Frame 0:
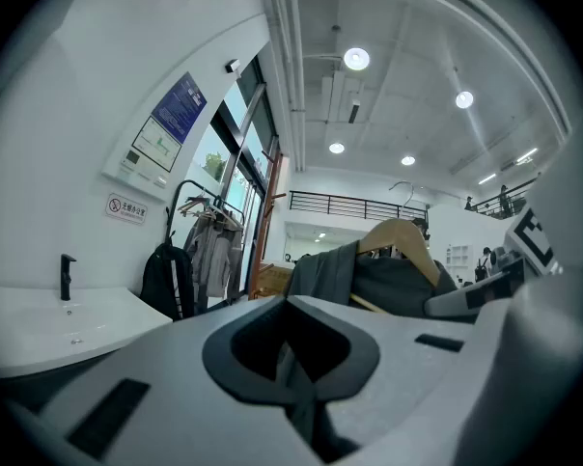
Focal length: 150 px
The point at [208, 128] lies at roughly 1.3 metres from the camera.
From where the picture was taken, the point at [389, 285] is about 0.2 metres away.
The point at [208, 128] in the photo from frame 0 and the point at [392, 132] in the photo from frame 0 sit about 5.1 metres from each other.
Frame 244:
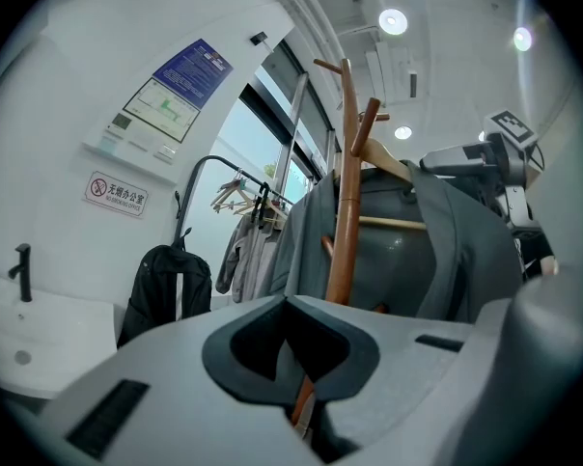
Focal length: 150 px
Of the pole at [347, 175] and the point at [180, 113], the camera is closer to the pole at [347, 175].
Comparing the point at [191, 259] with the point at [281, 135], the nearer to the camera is the point at [191, 259].
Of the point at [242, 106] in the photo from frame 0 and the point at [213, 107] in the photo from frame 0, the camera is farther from the point at [242, 106] in the photo from frame 0.
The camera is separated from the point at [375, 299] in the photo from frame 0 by 0.2 metres.
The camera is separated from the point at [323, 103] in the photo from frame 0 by 3.1 metres.
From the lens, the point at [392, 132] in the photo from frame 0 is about 3.5 metres away.
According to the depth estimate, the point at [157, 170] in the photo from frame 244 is 0.4 metres from the camera.
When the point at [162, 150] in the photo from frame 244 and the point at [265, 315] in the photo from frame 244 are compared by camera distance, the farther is the point at [162, 150] in the photo from frame 244.
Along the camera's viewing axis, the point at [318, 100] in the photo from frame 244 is 2.5 metres out.
